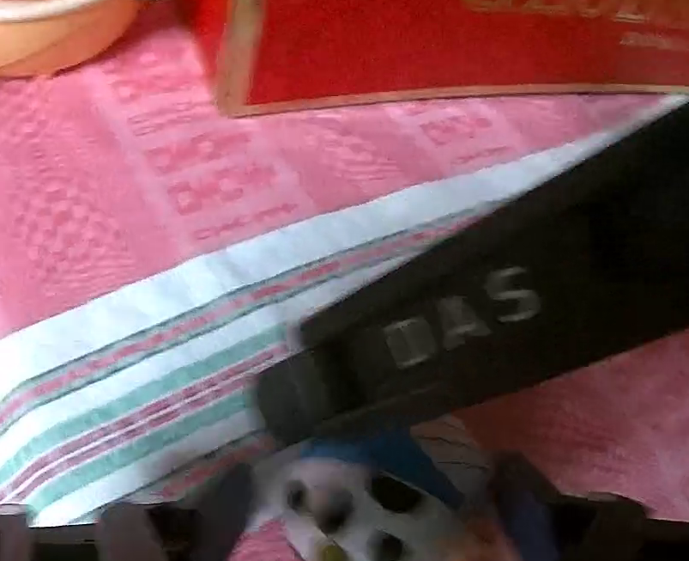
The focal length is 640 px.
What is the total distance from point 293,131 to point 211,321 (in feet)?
0.298

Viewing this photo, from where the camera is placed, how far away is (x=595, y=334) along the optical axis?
62 mm

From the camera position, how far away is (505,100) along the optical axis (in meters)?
0.302

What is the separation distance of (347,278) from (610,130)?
192 mm

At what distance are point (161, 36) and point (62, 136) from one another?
0.234ft

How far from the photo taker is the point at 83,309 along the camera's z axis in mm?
186

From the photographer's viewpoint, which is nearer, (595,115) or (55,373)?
(55,373)

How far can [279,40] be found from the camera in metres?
0.220

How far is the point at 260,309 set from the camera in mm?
204

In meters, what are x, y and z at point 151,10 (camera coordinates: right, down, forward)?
(-0.088, -0.123, 0.265)

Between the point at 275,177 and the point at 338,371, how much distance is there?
0.514 ft

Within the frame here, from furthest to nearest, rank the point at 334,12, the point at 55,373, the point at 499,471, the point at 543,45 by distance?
1. the point at 543,45
2. the point at 334,12
3. the point at 55,373
4. the point at 499,471

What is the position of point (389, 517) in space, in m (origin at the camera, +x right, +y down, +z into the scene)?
(0.009, 0.047, 0.121)

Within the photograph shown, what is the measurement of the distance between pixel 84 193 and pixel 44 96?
0.173 feet

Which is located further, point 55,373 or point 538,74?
point 538,74

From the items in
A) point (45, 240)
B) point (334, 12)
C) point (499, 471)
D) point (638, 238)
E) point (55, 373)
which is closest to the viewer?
point (638, 238)

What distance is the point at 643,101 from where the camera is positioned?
34.5 centimetres

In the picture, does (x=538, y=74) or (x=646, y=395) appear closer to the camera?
(x=646, y=395)

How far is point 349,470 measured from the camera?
0.406ft

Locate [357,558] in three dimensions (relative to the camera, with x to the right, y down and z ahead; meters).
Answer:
(0.002, 0.058, 0.124)

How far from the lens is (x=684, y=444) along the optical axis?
8.85 inches

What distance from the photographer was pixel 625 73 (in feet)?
1.052

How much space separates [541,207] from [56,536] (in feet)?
0.271
